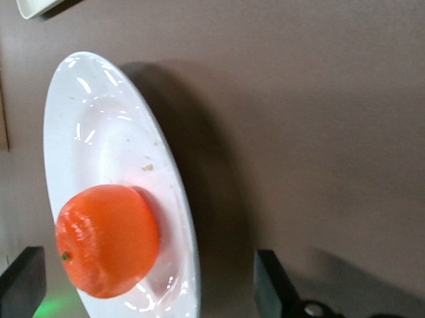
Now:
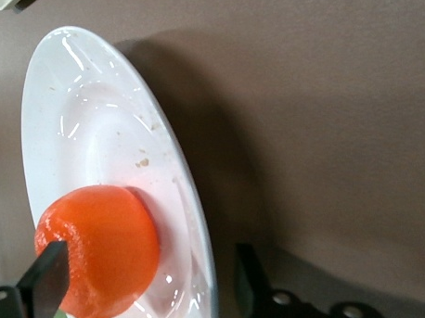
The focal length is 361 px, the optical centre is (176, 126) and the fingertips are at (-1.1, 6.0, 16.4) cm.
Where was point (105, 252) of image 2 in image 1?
[114, 241]
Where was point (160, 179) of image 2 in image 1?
[162, 182]
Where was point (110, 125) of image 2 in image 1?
[122, 133]
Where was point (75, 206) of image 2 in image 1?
[90, 202]
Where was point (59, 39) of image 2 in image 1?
[81, 61]
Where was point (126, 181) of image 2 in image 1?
[134, 181]
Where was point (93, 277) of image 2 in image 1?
[103, 261]
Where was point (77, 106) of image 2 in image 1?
[93, 115]
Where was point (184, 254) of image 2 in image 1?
[178, 247]
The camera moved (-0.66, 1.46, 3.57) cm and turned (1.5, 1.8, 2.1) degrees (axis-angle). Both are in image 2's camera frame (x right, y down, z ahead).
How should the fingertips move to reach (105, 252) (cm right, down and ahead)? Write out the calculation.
Match in image 1: (114, 241)
Lens distortion: small
Without the rotation = (114, 241) rotated by (-1.5, -1.8, -2.1) degrees = (106, 255)
Shift in y = 255 − 252 = 3 px, too small to triangulate
Depth ≈ 18.7 cm
Right of the camera = (x − centre x) × depth ÷ focal length = (105 − 176) × 18.7 ÷ 361 = -3.7 cm
Down from the camera = (y − centre y) × depth ÷ focal length = (252 − 126) × 18.7 ÷ 361 = 6.5 cm
Offset = (right, down, depth) − fingertips = (-3.7, 6.5, 18.7) − (-1.1, 6.0, 16.4) = (-2.6, 0.5, 2.3) cm
Would the fingertips close on that exact spot? no
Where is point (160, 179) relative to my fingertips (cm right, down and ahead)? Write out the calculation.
Match in image 1: (162, 182)
Lens distortion: small
Without the rotation = (162, 182) rotated by (-1.5, -1.8, -2.1) degrees = (153, 193)
Shift in y = 193 − 179 = 14 px
Pixels from centre = 193 − 126 = 67 px
Depth = (focal length × move down − pixels from centre × move ahead) ÷ shift = (361 × 1.46 − 67 × 3.57) ÷ 14 = (527.06 − 239.19) ÷ 14 = 287.87 ÷ 14 = 20.6 cm
Right of the camera = (x − centre x) × depth ÷ focal length = (160 − 176) × 20.6 ÷ 361 = -0.9 cm
Down from the camera = (y − centre y) × depth ÷ focal length = (179 − 126) × 20.6 ÷ 361 = 3.0 cm
Offset = (right, down, depth) − fingertips = (-0.9, 3.0, 20.6) − (-1.1, 6.0, 16.4) = (0.2, -3.0, 4.2) cm
Would the fingertips close on that exact spot? no
